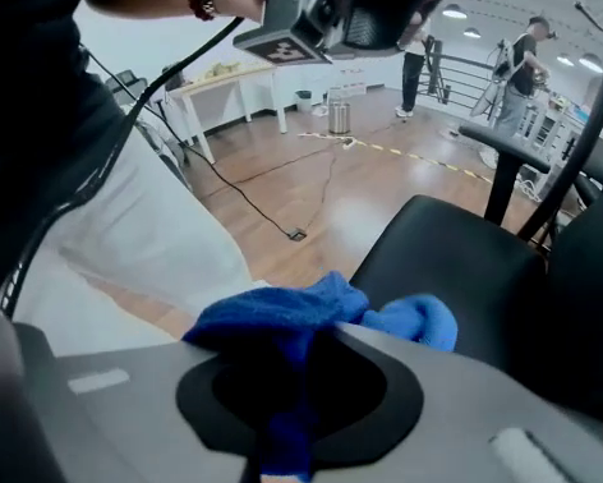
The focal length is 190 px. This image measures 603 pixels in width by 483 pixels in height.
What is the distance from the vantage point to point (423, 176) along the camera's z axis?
52.62 inches

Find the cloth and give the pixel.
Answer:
(303, 317)

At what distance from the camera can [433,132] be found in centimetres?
180.4

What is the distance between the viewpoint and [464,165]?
1.36 m

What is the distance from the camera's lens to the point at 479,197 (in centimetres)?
111.6

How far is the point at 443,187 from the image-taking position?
48.69 inches

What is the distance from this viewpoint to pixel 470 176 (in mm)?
1261

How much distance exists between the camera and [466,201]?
111.7 cm

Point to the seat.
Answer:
[443,260]
